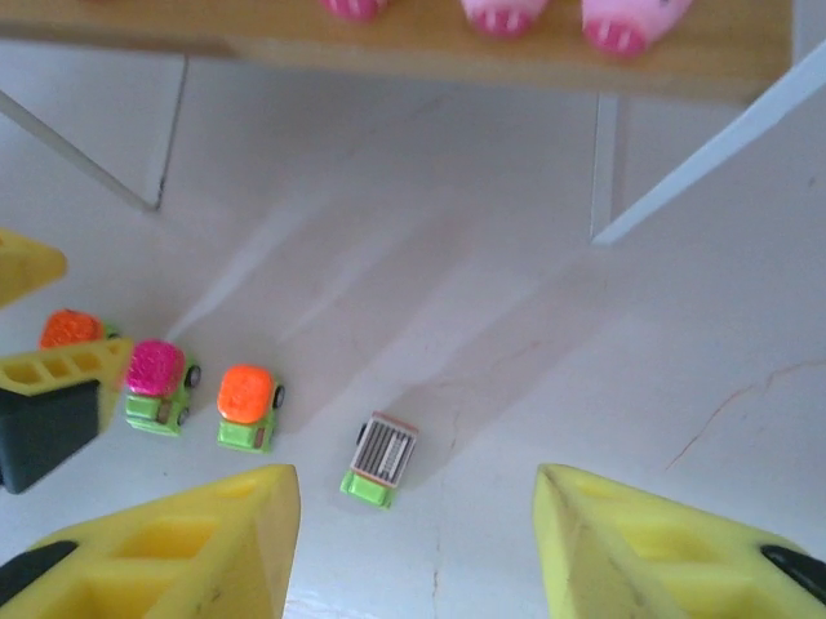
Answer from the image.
### Coming at the magenta-topped car at pixel (161, 377) from the side opposite the gripper: is that from the left or right in the image?
left

### A crop window starts centred on the image; to bring it closer to the orange-topped car at pixel (251, 396), should it slide left or right?
left

### If this image were projected onto a see-through screen, is the magenta-topped car at pixel (161, 377) on the left or right for viewers on the projector's side?
left

